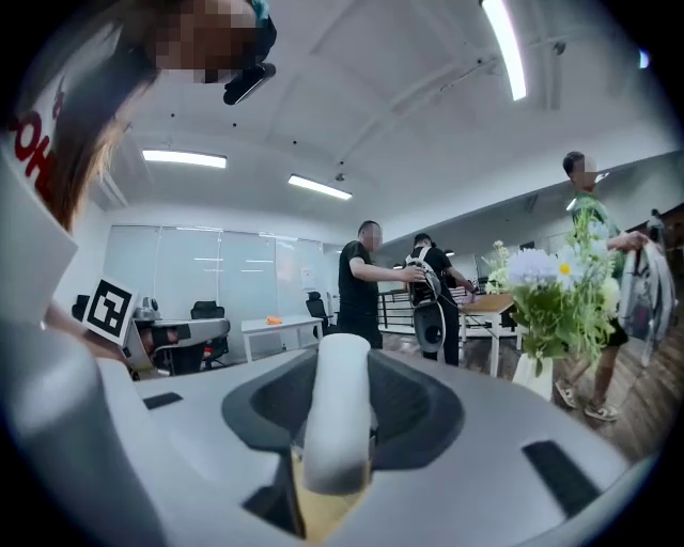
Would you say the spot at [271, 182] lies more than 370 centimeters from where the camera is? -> no
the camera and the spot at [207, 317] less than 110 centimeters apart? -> no
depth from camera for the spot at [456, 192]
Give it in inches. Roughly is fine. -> 85
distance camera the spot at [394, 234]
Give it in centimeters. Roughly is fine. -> 315
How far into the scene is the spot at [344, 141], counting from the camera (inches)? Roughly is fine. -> 88
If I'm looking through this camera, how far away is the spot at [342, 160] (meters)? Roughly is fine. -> 2.59
